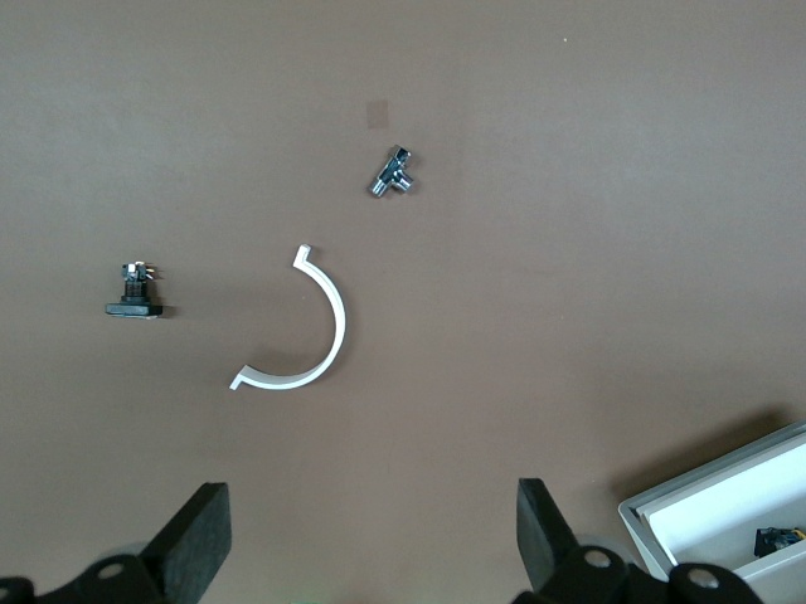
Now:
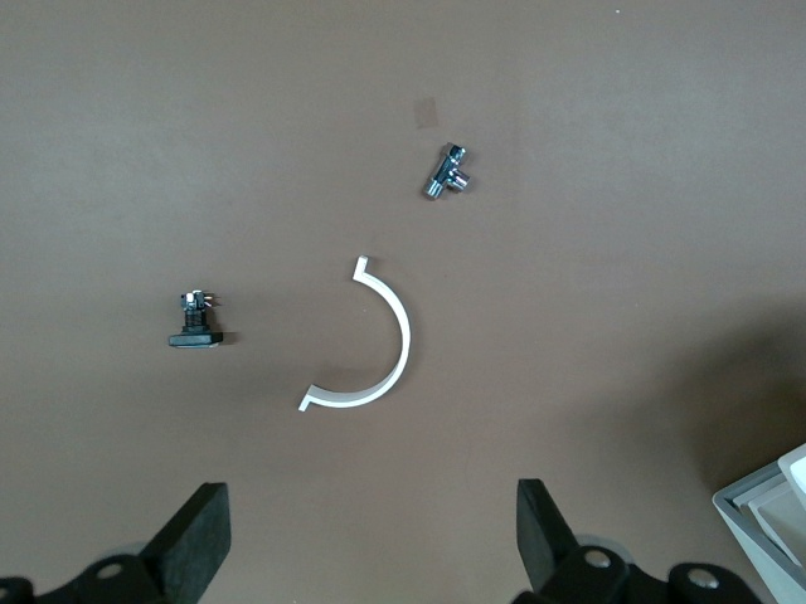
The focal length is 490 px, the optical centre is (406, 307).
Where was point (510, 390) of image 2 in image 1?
[437, 388]
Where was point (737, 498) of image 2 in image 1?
[640, 508]
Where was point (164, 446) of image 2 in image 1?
[92, 413]
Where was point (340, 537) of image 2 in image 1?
[261, 518]
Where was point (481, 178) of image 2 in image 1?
[425, 182]
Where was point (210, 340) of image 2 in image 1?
[148, 311]
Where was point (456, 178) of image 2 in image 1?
[400, 179]
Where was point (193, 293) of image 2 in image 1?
[135, 264]
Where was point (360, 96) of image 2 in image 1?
[316, 90]
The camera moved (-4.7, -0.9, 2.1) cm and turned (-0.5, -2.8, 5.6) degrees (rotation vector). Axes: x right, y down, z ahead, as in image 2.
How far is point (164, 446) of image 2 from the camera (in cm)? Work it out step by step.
In image 1: (92, 413)
Lens distortion: small
Corrected for the turn = (92, 413) rotated by (0.5, 2.8, -5.6) degrees = (136, 434)
Disparity in x = 136 - 164 = -28 px
Pixels from centre = 136 - 406 = -270 px
Depth = (focal length × move right - pixels from centre × move ahead) / disparity = (490 × (-4.7) - (-270) × 2.1) / (-28) = (-2303 - (-567)) / (-28) = -1736 / (-28) = 62.0 cm
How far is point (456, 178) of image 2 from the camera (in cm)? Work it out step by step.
In image 1: (400, 179)
Lens distortion: small
Corrected for the turn = (400, 179) rotated by (0.5, 2.8, -5.6) degrees = (411, 174)
Disparity in x = 411 - 456 = -45 px
Pixels from centre = 411 - 406 = 5 px
Depth = (focal length × move right - pixels from centre × move ahead) / disparity = (490 × (-4.7) - 5 × 2.1) / (-45) = (-2303 - 10.5) / (-45) = -2313.5 / (-45) = 51.4 cm
